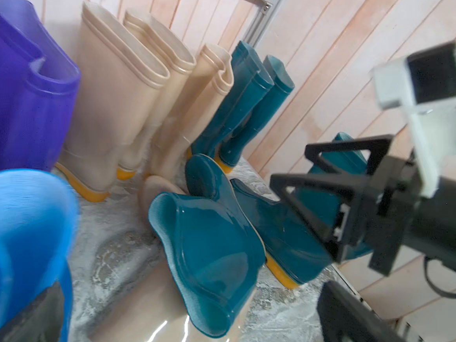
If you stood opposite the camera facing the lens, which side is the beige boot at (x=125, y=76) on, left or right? Right
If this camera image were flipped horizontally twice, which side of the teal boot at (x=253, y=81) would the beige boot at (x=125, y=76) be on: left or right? Left
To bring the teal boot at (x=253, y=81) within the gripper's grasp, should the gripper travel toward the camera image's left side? No
